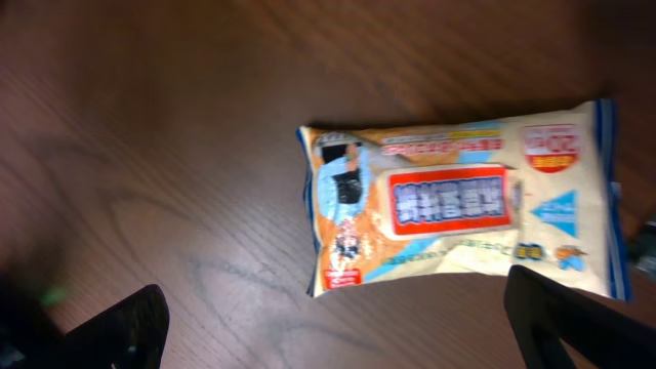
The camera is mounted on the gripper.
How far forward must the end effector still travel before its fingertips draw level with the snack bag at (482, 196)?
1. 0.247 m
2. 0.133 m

2. 0.133 m

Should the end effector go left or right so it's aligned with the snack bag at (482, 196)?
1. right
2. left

1. right

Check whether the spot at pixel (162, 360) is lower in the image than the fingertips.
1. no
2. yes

2. yes

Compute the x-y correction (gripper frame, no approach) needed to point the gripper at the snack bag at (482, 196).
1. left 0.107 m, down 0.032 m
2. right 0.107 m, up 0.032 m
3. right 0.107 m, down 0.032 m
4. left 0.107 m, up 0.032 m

3. right 0.107 m, down 0.032 m

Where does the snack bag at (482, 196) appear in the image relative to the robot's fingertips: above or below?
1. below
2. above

2. above

